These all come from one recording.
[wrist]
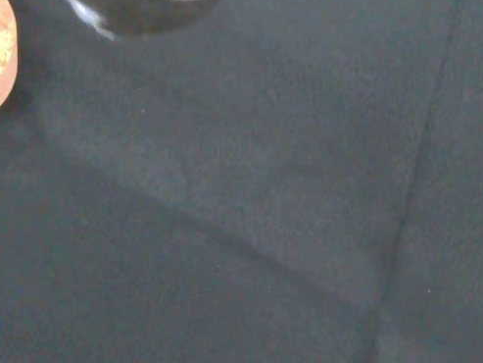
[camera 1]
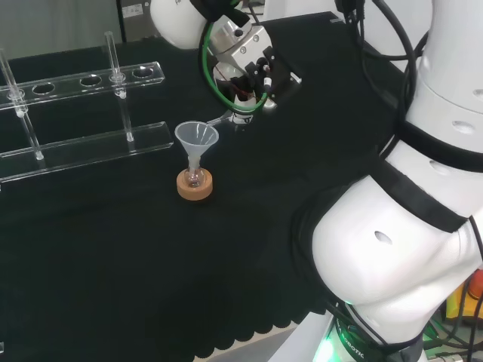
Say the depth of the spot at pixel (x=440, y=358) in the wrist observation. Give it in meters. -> 0.32
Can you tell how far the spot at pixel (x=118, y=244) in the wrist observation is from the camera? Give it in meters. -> 0.28
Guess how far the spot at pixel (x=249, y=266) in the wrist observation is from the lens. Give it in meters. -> 0.30
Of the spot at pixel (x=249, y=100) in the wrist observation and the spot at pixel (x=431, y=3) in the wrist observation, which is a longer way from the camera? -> spot at pixel (x=431, y=3) in the wrist observation
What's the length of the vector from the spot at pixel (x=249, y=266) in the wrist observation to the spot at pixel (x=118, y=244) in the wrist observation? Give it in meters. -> 0.07
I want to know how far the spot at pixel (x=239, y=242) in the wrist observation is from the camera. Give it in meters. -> 0.30
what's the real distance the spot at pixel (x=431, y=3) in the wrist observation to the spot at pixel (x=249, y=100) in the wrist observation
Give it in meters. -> 0.17
